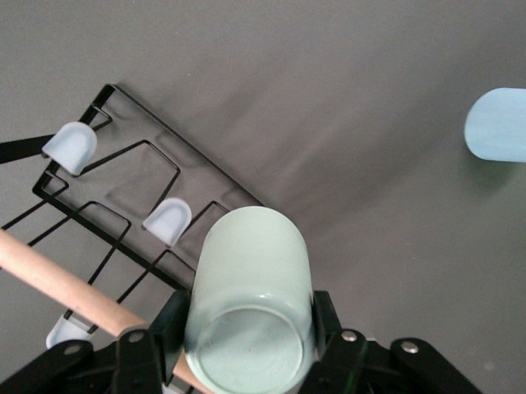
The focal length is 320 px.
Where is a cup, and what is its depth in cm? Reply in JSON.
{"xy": [246, 287], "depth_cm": 12.2}
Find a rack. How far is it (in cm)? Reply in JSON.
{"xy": [123, 193], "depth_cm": 31.5}
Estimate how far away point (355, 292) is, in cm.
37.3
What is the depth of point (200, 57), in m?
0.290
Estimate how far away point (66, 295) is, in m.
0.138
